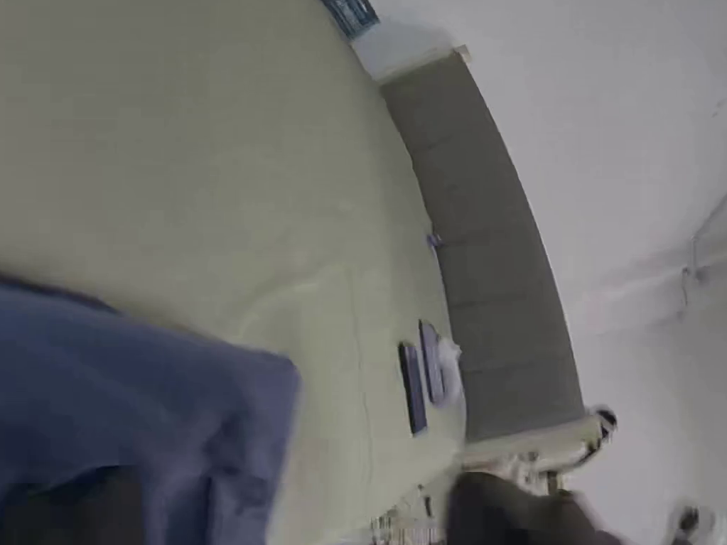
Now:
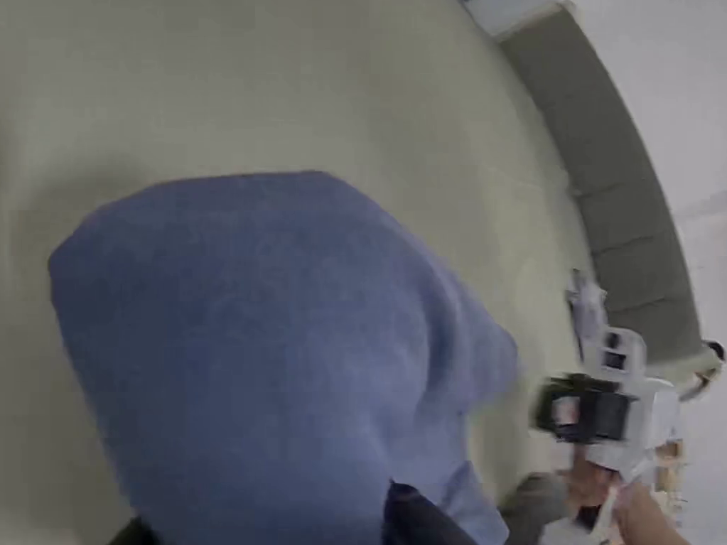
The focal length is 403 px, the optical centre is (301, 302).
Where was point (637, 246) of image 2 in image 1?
[506, 302]
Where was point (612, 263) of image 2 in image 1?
[474, 319]
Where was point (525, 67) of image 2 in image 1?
[403, 111]
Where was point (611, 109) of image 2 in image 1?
[490, 155]
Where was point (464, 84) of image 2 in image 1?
[261, 72]
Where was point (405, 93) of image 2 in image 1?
[82, 26]
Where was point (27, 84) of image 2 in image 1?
out of view
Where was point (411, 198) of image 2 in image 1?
out of view
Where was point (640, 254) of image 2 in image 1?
[509, 310]
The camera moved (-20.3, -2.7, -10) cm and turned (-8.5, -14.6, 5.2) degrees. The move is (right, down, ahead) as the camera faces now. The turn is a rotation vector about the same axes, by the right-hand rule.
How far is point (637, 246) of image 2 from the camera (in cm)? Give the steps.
Same point in image 1: (506, 302)
Lens distortion: too large to triangulate
Estimated depth ≈ 81.2 cm
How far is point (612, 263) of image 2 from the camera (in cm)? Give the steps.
Same point in image 1: (474, 319)
Lens distortion: too large to triangulate
Estimated depth ≈ 85.7 cm
